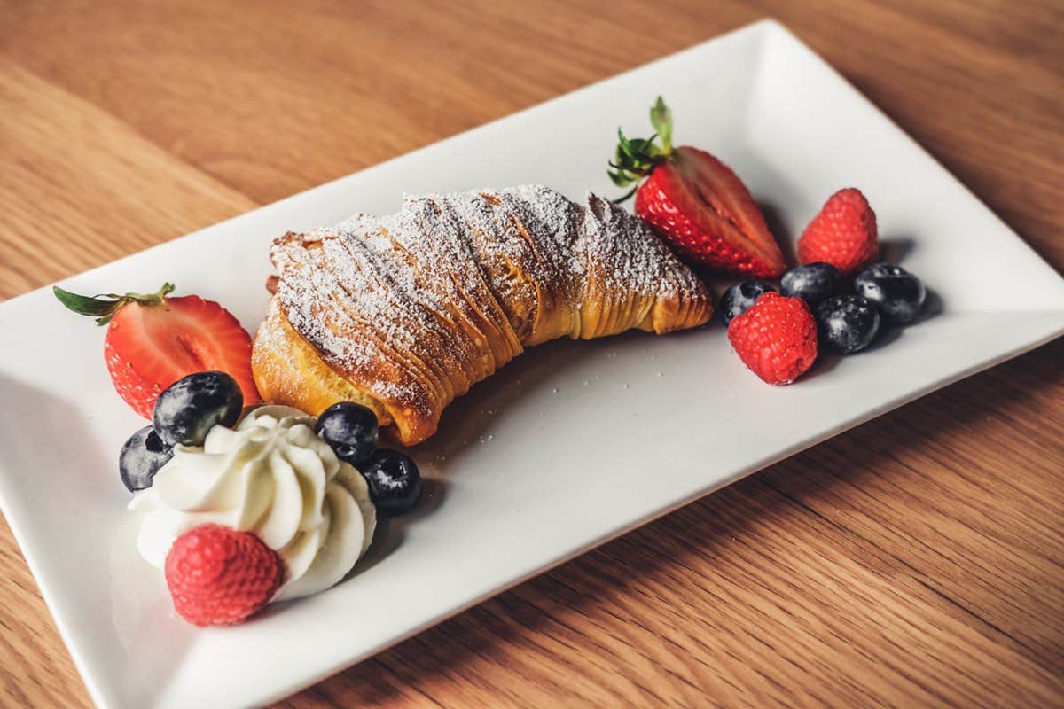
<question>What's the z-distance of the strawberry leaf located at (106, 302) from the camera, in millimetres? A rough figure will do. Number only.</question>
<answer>303</answer>
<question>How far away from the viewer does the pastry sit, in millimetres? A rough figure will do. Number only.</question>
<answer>306</answer>
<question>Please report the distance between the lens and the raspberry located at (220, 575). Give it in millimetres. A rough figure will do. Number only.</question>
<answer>265</answer>
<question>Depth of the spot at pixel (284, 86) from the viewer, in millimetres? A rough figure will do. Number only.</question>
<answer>402</answer>
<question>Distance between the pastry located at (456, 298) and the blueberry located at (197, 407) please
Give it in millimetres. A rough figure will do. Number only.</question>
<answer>57</answer>
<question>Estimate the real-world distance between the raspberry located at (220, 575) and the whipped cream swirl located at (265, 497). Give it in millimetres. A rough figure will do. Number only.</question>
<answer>18</answer>
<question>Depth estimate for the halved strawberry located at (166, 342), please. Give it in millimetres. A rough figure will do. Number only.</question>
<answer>301</answer>
